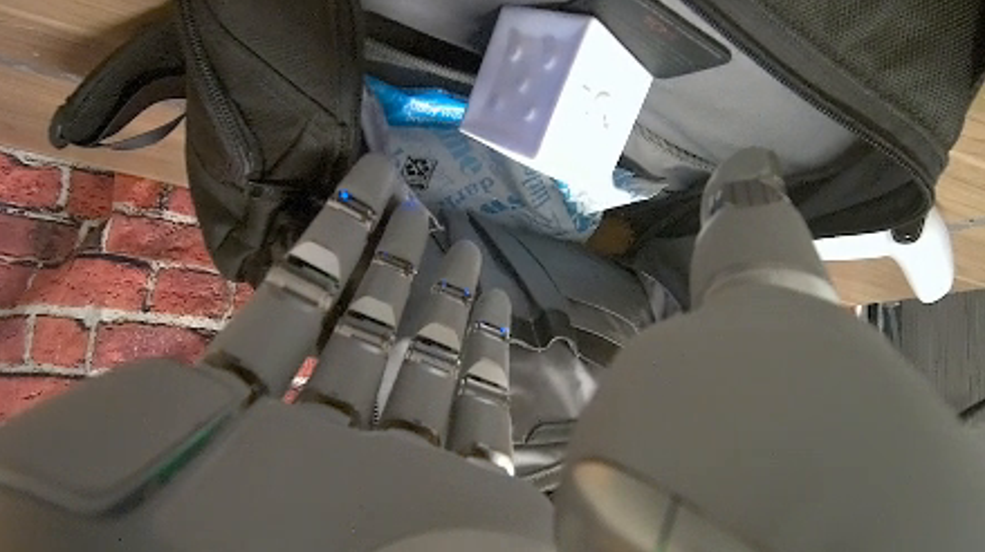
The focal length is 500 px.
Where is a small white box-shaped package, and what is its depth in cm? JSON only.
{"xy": [562, 86], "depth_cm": 19.3}
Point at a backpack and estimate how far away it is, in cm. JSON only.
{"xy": [831, 7], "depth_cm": 15.0}
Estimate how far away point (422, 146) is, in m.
0.293
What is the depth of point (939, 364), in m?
1.782
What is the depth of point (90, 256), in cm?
64.0
